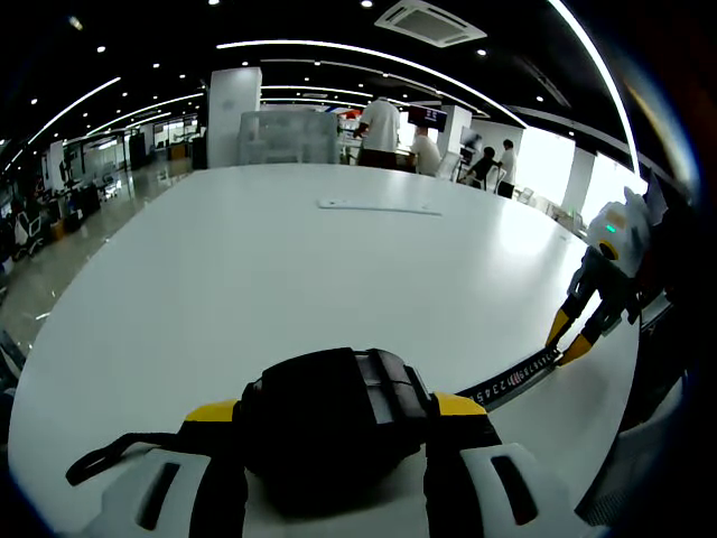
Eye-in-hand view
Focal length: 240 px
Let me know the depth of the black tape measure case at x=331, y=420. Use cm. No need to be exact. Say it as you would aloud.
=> Six centimetres
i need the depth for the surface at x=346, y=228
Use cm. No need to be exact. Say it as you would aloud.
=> Thirty-seven centimetres
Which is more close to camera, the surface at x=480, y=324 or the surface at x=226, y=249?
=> The surface at x=480, y=324
